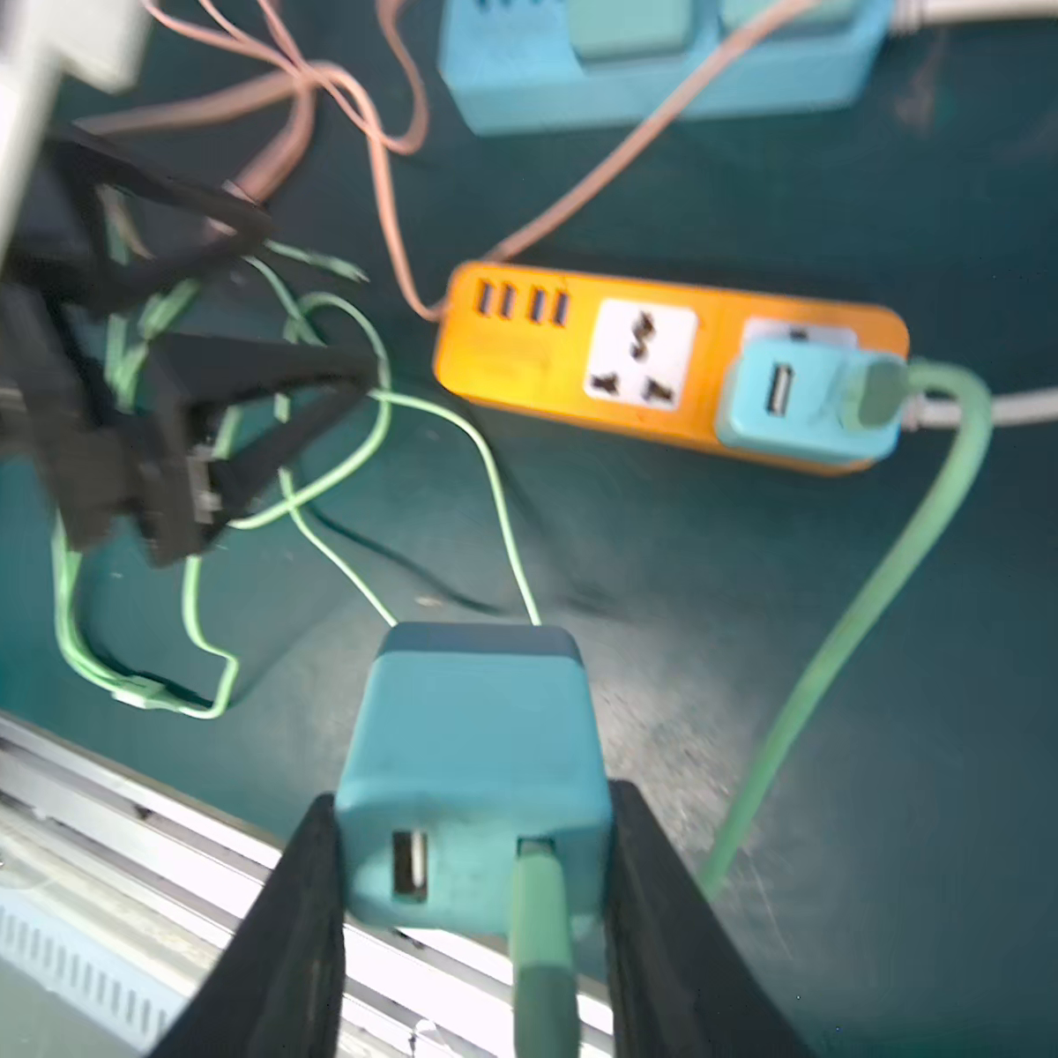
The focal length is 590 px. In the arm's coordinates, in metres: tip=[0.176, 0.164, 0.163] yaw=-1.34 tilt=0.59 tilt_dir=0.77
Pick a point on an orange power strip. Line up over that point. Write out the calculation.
Orange power strip: at (524, 345)
Going straight down, the gripper lands at: (459, 836)
Offset right in the picture ~ -0.019 m, ignoring height (the point only appears right of the landing spot because of the viewpoint)
Offset up in the picture ~ 0.111 m
Picture right, in the arm's axes = (cos(yaw), sin(yaw)) = (cos(-1.34), sin(-1.34)) = (0.229, -0.973)
Picture up, in the arm's axes = (-sin(yaw), cos(yaw)) = (0.973, 0.229)
Move = offset right * picture right + offset up * picture up = -0.019 * (0.229, -0.973) + 0.111 * (0.973, 0.229) = (0.104, 0.044) m
New position = tip + move = (0.176, 0.164) + (0.104, 0.044) = (0.280, 0.208) m
Length of the move = sqrt(0.104**2 + 0.044**2) = 0.113 m
Lined up before moving (within 0.02 m)? 0.113 >= 0.02, so no
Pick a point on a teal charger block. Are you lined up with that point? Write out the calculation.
Teal charger block: at (469, 733)
Going straight down, the gripper lands at: (459, 836)
Offset right in the picture ~ 0.003 m
Offset up in the picture ~ 0.017 m
Picture right, in the arm's axes = (cos(yaw), sin(yaw)) = (cos(-1.34), sin(-1.34)) = (0.229, -0.973)
Picture up, in the arm's axes = (-sin(yaw), cos(yaw)) = (0.973, 0.229)
Move = offset right * picture right + offset up * picture up = 0.003 * (0.229, -0.973) + 0.017 * (0.973, 0.229) = (0.017, 0.001) m
New position = tip + move = (0.176, 0.164) + (0.017, 0.001) = (0.193, 0.165) m
Length of the move = sqrt(0.017**2 + 0.001**2) = 0.017 m
Lined up (within 0.02 m)? 0.017 < 0.02, so yes
